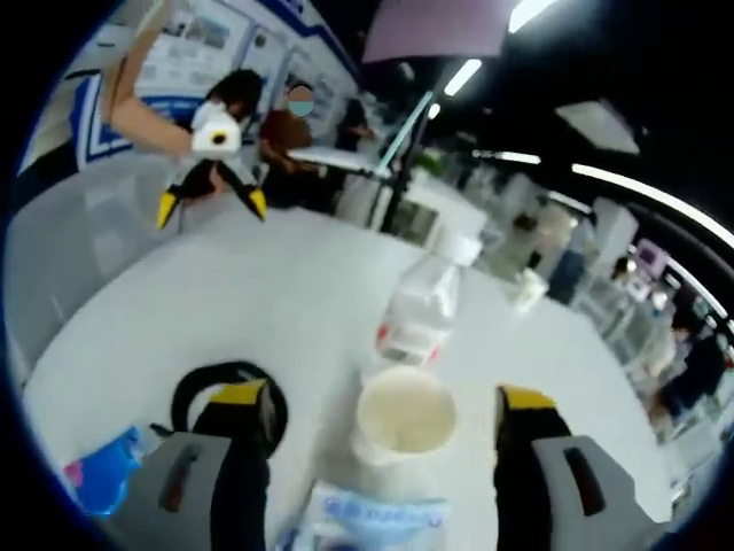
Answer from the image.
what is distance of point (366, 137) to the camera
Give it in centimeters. 211.1 centimeters
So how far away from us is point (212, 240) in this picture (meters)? 0.356 meters
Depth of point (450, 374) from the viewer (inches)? 11.2 inches
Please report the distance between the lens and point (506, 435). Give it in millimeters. 70 millimeters
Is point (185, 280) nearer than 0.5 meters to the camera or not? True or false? True
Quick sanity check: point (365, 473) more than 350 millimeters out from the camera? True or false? False
